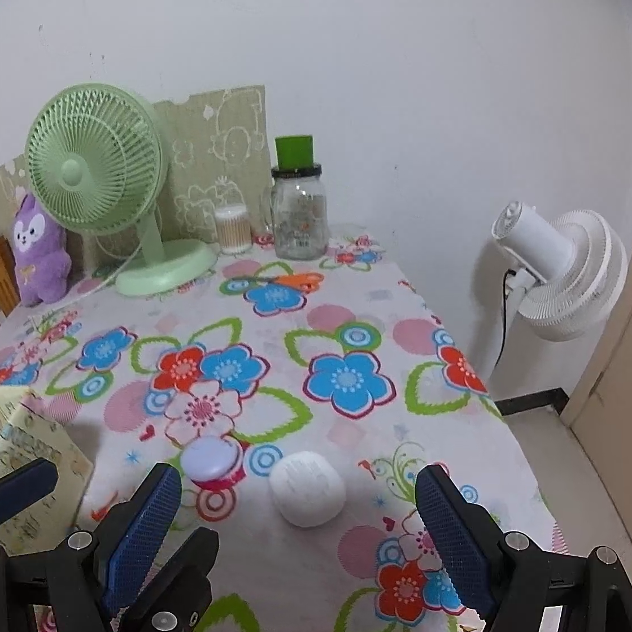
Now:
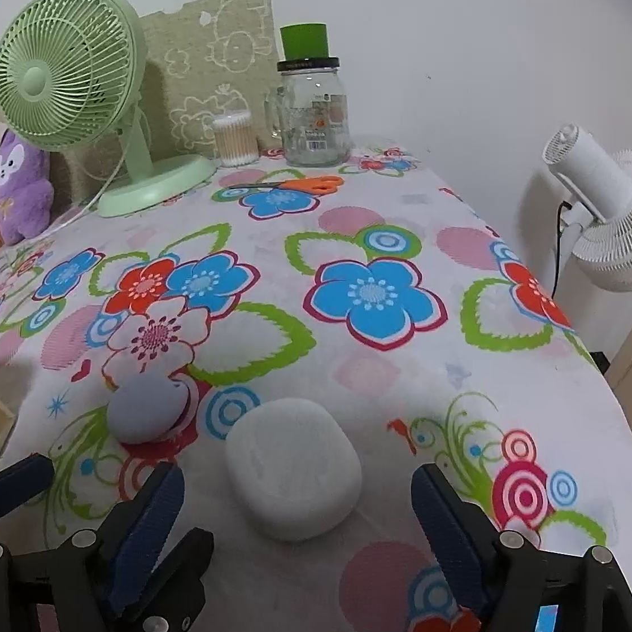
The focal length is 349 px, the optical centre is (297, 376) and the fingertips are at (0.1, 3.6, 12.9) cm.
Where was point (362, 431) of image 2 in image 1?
[344, 467]
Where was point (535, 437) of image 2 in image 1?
[449, 466]
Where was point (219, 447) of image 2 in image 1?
[264, 480]
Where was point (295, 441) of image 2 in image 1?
[309, 474]
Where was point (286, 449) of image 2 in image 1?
[305, 479]
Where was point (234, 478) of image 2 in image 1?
[275, 497]
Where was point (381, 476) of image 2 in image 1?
[356, 492]
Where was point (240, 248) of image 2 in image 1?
[252, 342]
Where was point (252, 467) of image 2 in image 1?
[288, 488]
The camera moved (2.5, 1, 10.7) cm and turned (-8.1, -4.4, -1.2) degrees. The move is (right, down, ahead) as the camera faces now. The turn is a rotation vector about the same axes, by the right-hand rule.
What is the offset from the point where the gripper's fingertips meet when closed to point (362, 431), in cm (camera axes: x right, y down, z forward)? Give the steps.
In image 1: (344, 467)
Lens distortion: too large to triangulate
Depth: about 14.1 cm
Right of the camera = (x - centre x) * depth / focal length = (362 - 297) * 14.1 / 349 = 2.6 cm
Down from the camera = (y - centre y) * depth / focal length = (431 - 376) * 14.1 / 349 = 2.2 cm
Offset = (right, down, depth) - fingertips = (2.6, 2.2, 14.1) - (0.1, 3.6, 12.9) = (2.5, -1.4, 1.2) cm
Between the fingers? maybe
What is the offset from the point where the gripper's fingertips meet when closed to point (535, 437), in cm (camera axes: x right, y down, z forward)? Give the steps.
In image 1: (449, 466)
Lens distortion: too large to triangulate
Depth: about 12.6 cm
Right of the camera: about 10.6 cm
Down from the camera: about 2.7 cm
Offset = (right, down, depth) - fingertips = (10.6, 2.7, 12.6) - (0.1, 3.6, 12.9) = (10.5, -0.9, -0.3) cm
Between the fingers? no
